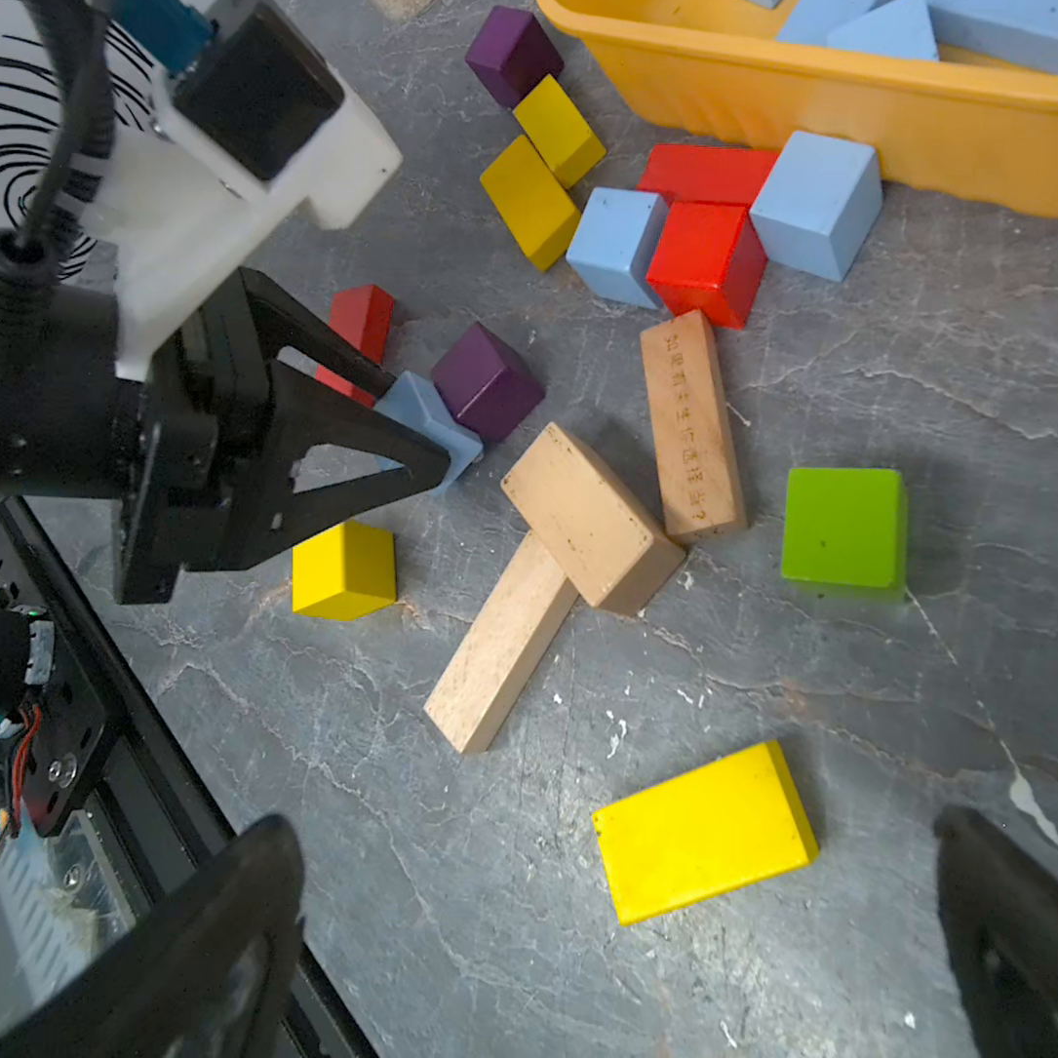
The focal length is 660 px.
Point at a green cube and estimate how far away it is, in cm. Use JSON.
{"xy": [846, 507], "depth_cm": 17.7}
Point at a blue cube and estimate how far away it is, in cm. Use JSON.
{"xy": [821, 198], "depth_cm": 20.7}
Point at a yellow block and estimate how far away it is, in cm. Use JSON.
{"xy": [710, 832], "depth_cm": 18.6}
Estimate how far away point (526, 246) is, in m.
0.285
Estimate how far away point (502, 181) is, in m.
0.302
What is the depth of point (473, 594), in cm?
26.5
